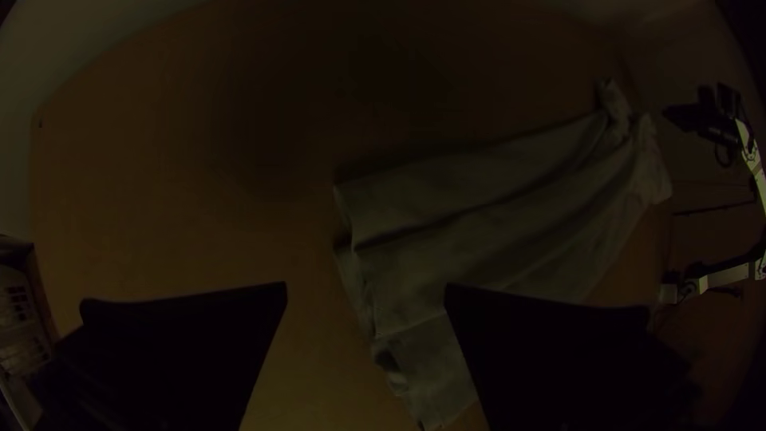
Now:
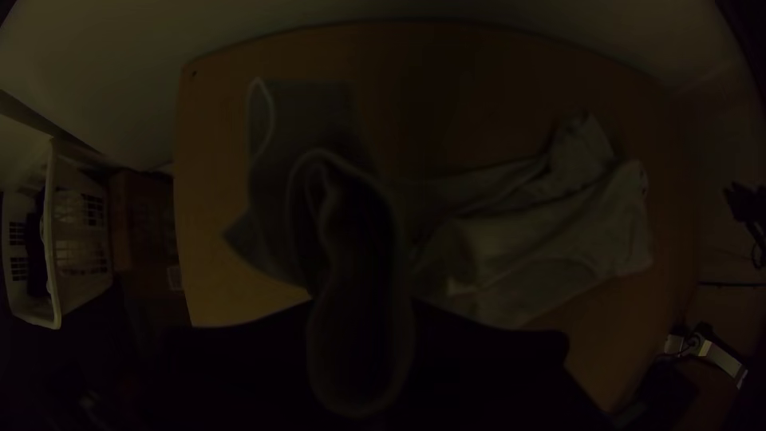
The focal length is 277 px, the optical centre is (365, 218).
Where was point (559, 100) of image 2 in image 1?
[518, 55]
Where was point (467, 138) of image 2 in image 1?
[410, 127]
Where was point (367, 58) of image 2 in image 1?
[239, 38]
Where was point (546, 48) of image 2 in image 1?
out of view
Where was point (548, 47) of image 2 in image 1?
out of view
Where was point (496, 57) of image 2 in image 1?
[429, 8]
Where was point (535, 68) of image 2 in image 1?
[481, 17]
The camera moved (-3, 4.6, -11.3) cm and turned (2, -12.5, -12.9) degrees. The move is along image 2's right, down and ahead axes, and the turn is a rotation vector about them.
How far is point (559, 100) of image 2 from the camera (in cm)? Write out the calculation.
Same point in image 1: (518, 55)
Lens distortion: too large to triangulate
Estimated depth ~ 31.0 cm
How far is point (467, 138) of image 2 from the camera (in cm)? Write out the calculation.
Same point in image 1: (410, 127)
Lens distortion: too large to triangulate
Estimated depth ~ 29.5 cm
